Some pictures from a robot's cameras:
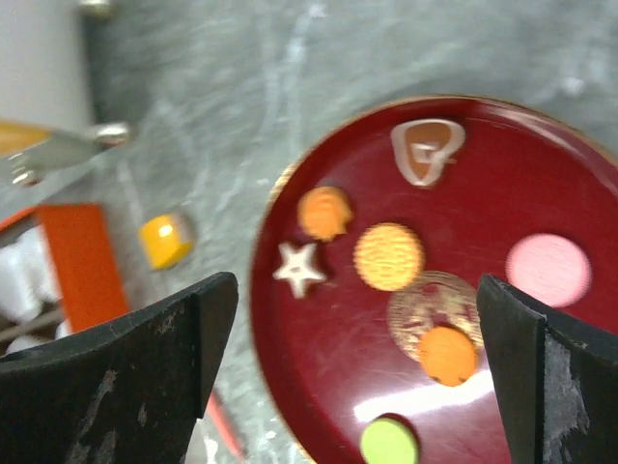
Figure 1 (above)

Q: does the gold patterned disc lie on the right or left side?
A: right
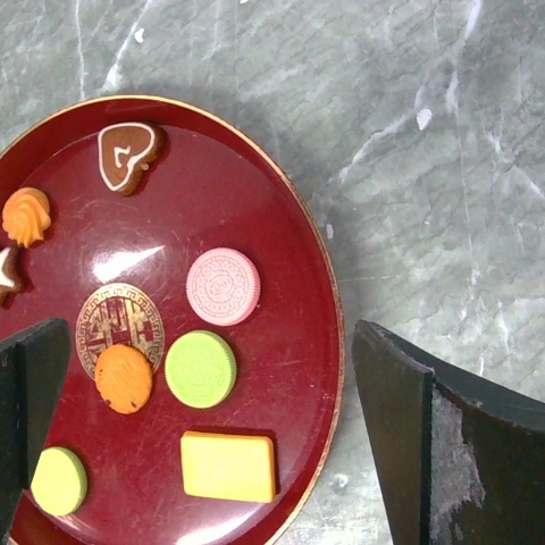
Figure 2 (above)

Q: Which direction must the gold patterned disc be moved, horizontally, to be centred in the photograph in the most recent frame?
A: right
